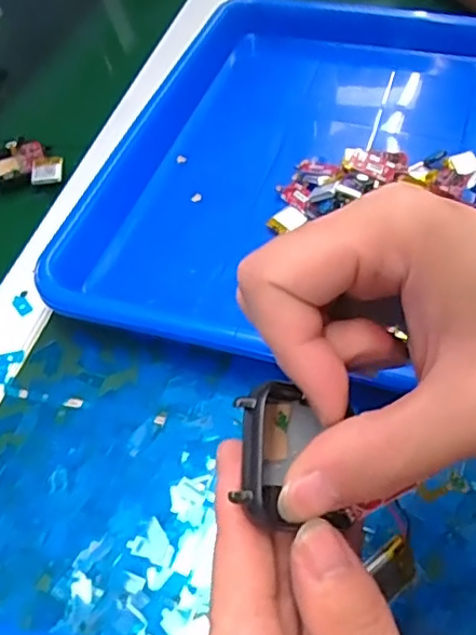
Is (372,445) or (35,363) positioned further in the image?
(35,363)

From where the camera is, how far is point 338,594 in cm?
15.9

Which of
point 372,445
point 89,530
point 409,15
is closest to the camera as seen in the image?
point 372,445

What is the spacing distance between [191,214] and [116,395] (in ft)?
0.422

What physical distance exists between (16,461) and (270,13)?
393mm

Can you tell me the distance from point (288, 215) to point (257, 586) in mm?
260

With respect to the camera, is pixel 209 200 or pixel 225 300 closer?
pixel 225 300

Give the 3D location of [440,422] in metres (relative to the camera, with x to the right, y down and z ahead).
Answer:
(0.052, 0.027, 0.157)

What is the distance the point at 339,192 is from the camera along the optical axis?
369 mm

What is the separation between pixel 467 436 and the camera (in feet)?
0.514

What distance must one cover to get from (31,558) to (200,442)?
8.8cm

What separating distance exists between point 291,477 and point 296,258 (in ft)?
0.186

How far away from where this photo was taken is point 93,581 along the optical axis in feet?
0.930

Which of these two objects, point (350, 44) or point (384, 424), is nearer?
point (384, 424)

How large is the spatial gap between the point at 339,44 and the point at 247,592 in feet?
1.483

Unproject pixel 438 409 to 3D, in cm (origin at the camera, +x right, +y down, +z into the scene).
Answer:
(5.2, 2.4, 15.8)

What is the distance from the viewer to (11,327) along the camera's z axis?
372 millimetres

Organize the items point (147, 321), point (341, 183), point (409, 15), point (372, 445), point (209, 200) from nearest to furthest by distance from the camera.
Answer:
point (372, 445) < point (147, 321) < point (341, 183) < point (209, 200) < point (409, 15)

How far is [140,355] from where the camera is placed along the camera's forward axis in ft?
1.149

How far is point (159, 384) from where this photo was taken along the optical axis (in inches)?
13.34

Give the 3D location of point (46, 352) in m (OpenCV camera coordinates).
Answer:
(-0.105, 0.019, 0.361)

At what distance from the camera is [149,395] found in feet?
1.102

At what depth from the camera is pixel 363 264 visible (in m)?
0.160
